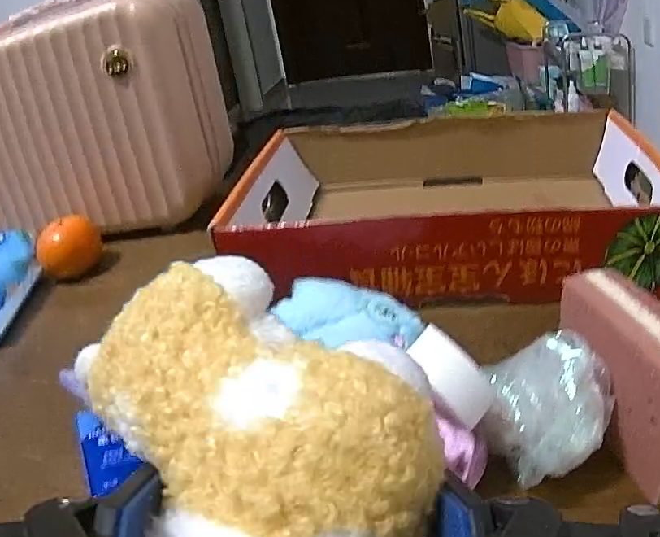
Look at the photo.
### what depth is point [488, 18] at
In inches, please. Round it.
Approximately 101 inches.

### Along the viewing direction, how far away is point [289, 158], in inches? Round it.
23 inches from the camera.

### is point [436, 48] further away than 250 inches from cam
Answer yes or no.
No.

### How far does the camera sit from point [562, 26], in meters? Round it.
About 2.12 meters from the camera.

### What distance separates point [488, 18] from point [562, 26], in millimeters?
Roughly 514 millimeters.

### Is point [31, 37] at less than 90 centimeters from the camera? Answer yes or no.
Yes.

